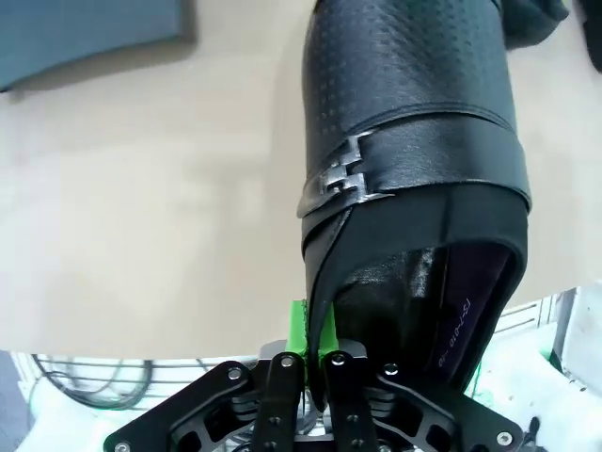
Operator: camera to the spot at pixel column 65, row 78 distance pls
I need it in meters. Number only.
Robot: 0.256
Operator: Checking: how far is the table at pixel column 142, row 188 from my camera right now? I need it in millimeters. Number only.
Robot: 287
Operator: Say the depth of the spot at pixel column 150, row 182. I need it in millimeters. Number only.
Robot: 287
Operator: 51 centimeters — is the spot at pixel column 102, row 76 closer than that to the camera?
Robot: Yes.
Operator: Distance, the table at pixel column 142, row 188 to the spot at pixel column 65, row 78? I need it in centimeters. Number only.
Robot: 14.7
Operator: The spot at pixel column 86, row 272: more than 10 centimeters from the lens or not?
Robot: Yes.
